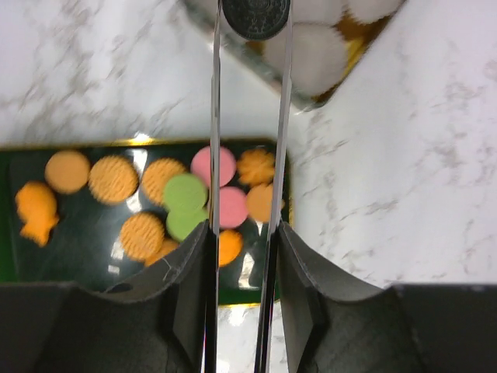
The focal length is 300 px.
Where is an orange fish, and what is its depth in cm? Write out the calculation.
Location: (35, 198)
Endpoints: (33, 181), (42, 246)
Size in pixels = sqrt((42 - 33)^2 + (246 - 181)^2) = 66 px
Actual size: about 7.0 cm
Depth = focal length * actual size / size in pixels = 300 * 7.0 / 66 = 31.8 cm
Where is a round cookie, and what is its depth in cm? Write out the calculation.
Location: (67, 167)
Endpoints: (51, 187), (83, 155)
Size in pixels = sqrt((83 - 51)^2 + (187 - 155)^2) = 45 px
Actual size: about 4.7 cm
Depth = focal length * actual size / size in pixels = 300 * 4.7 / 45 = 31.3 cm
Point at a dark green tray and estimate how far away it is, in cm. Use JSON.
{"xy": [80, 252], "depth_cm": 33.1}
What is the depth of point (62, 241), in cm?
32.9
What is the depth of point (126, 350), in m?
0.052
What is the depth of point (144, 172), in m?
0.323
